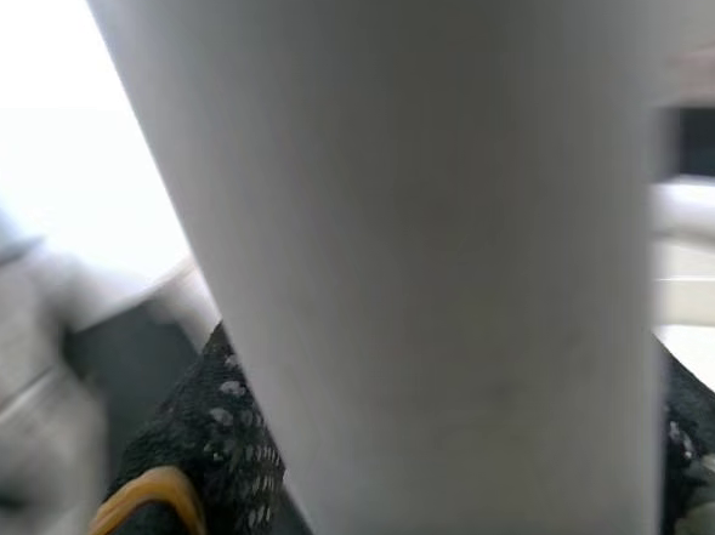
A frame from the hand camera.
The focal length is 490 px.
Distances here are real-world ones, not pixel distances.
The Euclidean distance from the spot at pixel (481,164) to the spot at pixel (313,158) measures 16 mm.
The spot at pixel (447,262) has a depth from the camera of 51 mm.
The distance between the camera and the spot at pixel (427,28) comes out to 42 mm.
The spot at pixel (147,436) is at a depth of 62 mm.
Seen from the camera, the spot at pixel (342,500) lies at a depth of 61 mm.
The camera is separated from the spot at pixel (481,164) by 47 mm.
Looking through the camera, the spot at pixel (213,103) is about 50 mm away.
